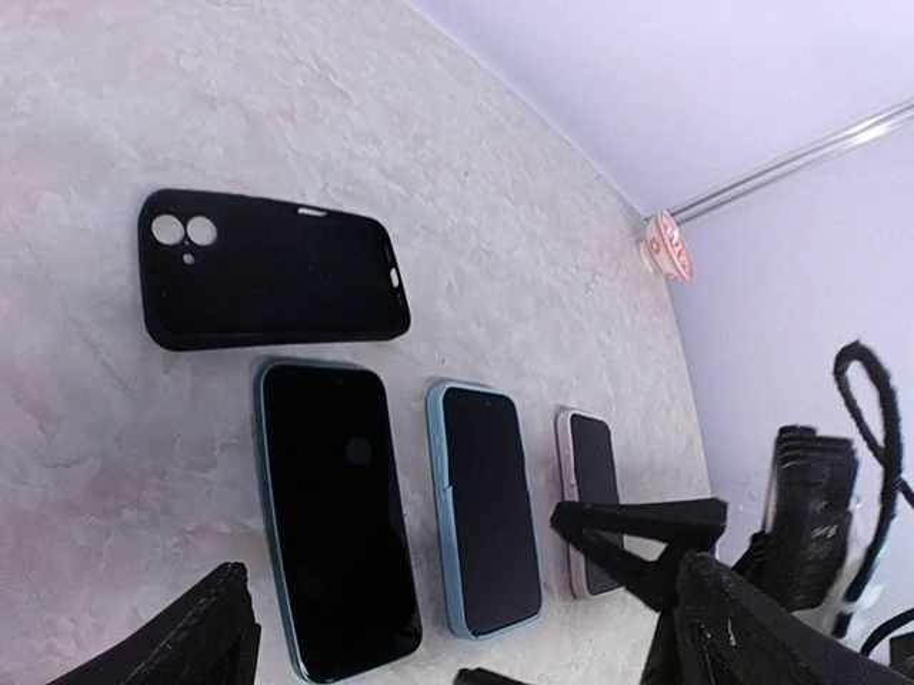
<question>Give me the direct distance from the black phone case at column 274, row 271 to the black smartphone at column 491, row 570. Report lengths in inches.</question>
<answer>7.9 in</answer>
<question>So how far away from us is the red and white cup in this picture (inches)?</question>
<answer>27.4 in</answer>
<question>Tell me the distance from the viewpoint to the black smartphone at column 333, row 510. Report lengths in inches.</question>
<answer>8.5 in</answer>
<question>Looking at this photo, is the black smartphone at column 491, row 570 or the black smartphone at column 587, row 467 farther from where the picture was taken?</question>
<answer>The black smartphone at column 587, row 467</answer>
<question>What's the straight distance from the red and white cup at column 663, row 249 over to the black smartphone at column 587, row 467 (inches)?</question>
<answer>17.4 in</answer>
